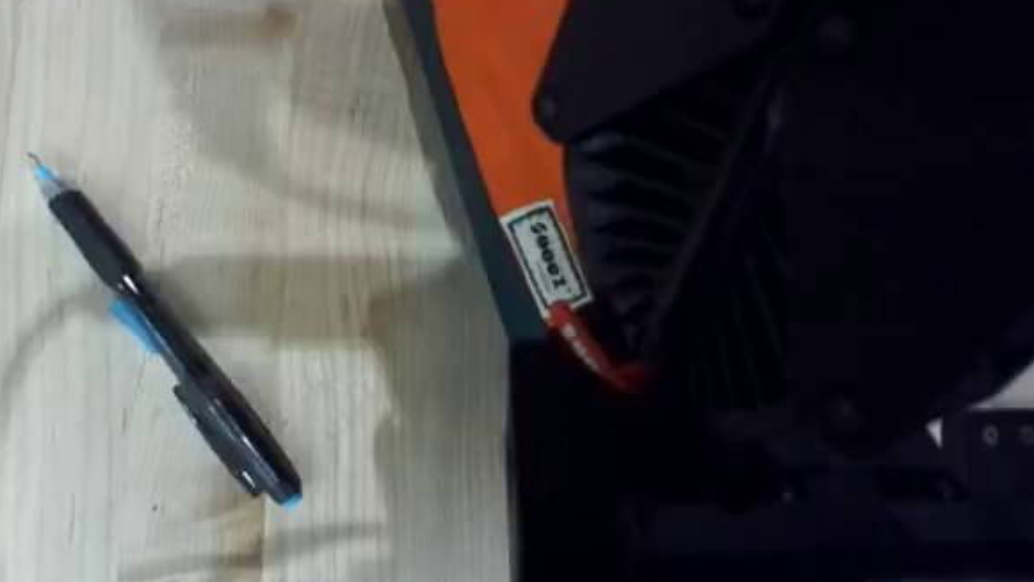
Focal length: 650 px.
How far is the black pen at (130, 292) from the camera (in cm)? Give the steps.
Real span ≈ 15.0 cm
Opposite edges: (28, 156), (290, 505)
Span in the image = √((290 - 28)² + (505 - 156)²) = 436 px
Depth = focal length · real span / span in the image = 650 · 15.0 / 436 = 22.4 cm
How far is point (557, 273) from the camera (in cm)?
18.3
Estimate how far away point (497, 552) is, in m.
0.243
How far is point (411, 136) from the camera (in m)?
0.253
